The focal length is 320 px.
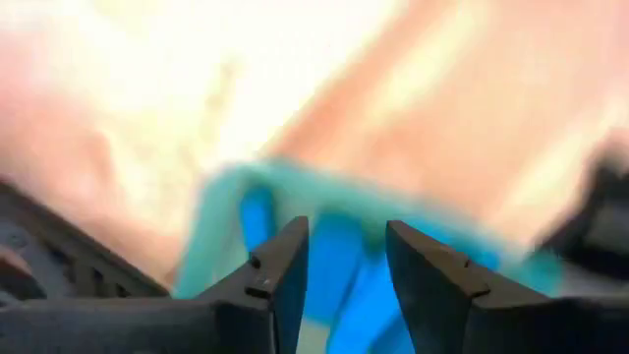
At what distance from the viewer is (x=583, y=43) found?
18.9cm

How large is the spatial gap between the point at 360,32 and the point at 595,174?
0.593 feet

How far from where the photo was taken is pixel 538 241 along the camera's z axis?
223mm

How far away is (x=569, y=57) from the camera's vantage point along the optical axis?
191mm

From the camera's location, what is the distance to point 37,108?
0.197 m

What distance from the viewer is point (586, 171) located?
210mm

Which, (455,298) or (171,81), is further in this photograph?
(171,81)

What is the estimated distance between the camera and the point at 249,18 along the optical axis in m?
0.184

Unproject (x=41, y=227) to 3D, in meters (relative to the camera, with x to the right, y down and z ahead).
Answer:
(-0.174, 0.030, 0.199)

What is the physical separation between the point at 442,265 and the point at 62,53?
0.236m

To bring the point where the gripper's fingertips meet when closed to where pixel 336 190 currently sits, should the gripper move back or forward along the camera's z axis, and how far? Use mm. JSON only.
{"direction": "forward", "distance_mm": 103}

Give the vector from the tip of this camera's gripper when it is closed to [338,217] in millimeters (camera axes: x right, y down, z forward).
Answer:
(4, 7, 108)

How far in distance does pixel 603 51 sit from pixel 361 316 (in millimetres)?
225

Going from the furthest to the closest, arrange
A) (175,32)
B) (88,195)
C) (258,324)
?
(88,195) → (175,32) → (258,324)

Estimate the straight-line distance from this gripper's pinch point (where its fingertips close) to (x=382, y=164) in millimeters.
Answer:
108

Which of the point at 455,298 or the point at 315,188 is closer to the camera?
the point at 455,298

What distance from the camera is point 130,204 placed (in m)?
0.214

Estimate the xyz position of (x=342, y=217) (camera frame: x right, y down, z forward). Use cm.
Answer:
(1.7, 2.6, 21.7)

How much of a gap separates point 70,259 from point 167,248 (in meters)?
0.056

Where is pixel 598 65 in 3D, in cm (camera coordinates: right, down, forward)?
(17.2, -7.0, 19.3)

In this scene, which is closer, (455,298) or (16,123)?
(455,298)

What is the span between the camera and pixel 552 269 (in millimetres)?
229

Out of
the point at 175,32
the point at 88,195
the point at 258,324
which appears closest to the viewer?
the point at 258,324

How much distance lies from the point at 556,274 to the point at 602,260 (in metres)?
0.034

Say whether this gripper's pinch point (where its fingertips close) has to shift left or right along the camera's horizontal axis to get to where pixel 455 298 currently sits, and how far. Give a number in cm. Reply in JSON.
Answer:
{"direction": "right", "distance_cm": 1.7}

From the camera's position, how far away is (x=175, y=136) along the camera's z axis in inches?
7.95

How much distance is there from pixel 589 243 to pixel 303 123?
0.219 m
